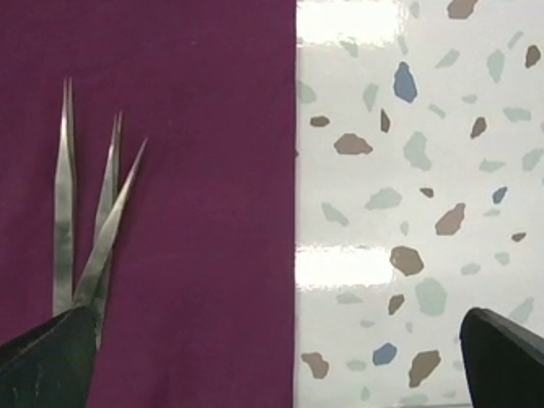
Query: i need the depth for the surface at (316,264)
Result: 0.361m.
Query: Tell me the distance from the camera to the surface at (507,83).
Result: 0.357m.
Query: Is the surface at (508,44) less than 0.74m out from the lens? Answer yes or no.
Result: Yes.
Query: Distance between the surface at (443,291) and the surface at (494,290) please
Result: 0.031m.
Query: Camera distance of the surface at (443,291)?
Result: 0.370m.
Query: Can you measure the surface at (189,340) to the surface at (507,83)?
Result: 0.228m.
Query: Give the 3D distance separating the surface at (316,264) and the surface at (263,43).
Result: 0.124m.
